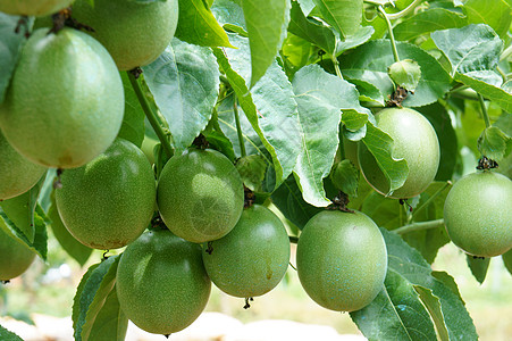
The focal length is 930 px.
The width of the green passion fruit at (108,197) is 0.06m.
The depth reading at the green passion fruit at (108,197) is 0.58m.
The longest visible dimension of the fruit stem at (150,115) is 0.06m.
